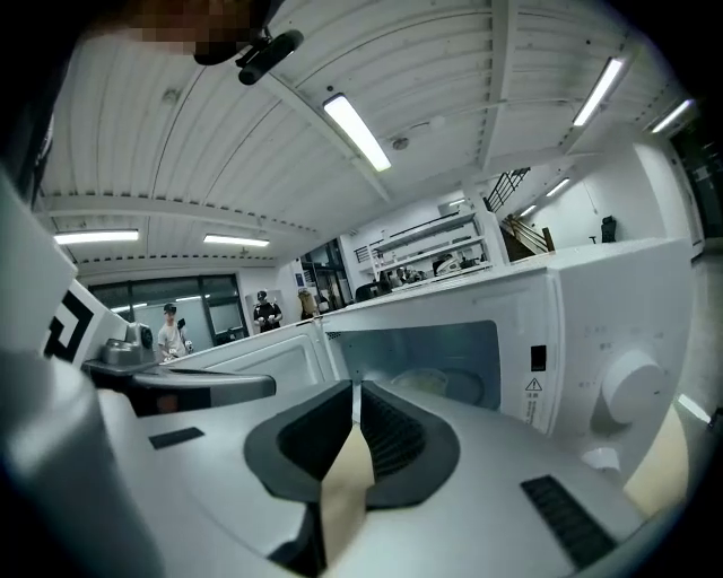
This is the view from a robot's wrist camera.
(1) What's the z-distance of the spot at pixel (388,323) from the camera (metres)? Just the number.
Solution: 0.2
(2) What's the z-distance of the spot at pixel (330,253) from the camera (metres)? Just the number.
Solution: 5.2
(3) What's the z-distance of the spot at pixel (362,272) from the camera (metres)? Just the number.
Solution: 5.2
(4) What's the z-distance of the spot at pixel (350,150) from the camera (metres)? Just the number.
Solution: 1.6
